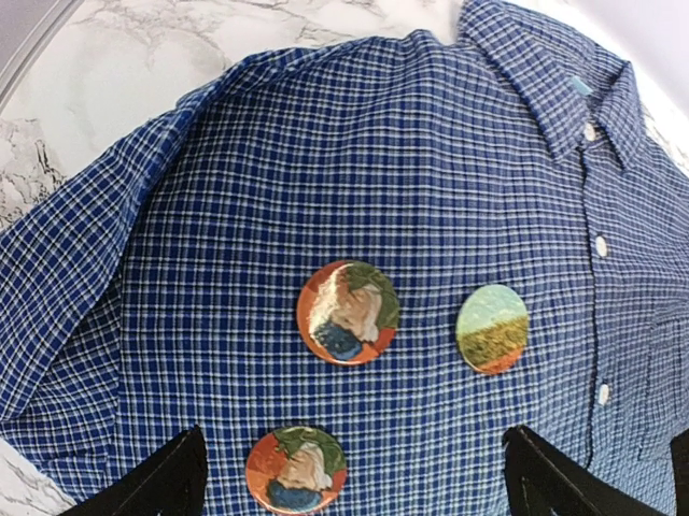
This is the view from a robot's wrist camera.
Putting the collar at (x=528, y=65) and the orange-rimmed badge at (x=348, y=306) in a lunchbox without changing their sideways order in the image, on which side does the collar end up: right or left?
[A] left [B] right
B
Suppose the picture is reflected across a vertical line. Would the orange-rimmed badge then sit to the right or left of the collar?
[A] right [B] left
A
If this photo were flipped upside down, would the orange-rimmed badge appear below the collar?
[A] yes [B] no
B
